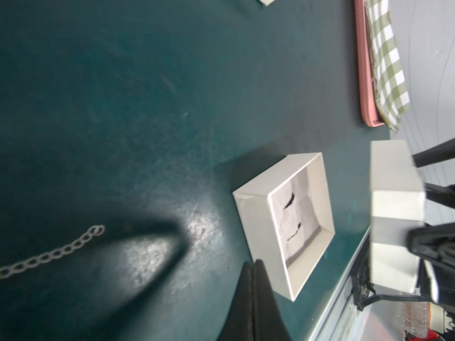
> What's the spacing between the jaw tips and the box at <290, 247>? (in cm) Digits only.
7.7
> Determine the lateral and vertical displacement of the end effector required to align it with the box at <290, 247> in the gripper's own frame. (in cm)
3.2 right; 4.4 down
